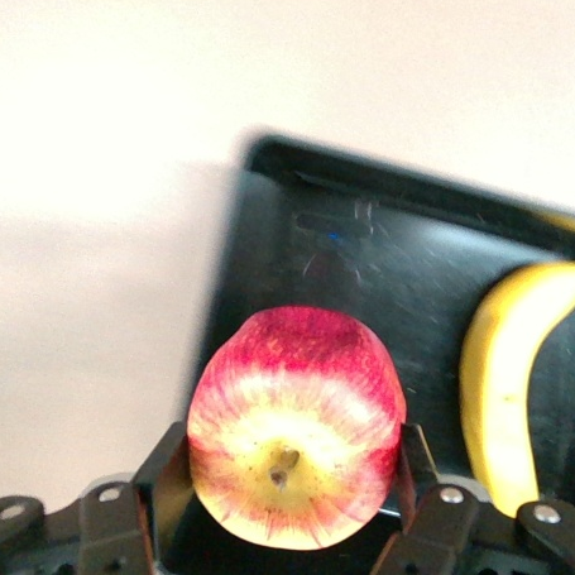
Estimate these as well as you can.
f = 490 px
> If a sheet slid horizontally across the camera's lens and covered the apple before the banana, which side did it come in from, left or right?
left
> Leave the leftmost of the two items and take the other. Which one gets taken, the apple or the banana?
the banana
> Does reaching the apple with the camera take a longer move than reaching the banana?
no
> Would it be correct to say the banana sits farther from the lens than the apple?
yes
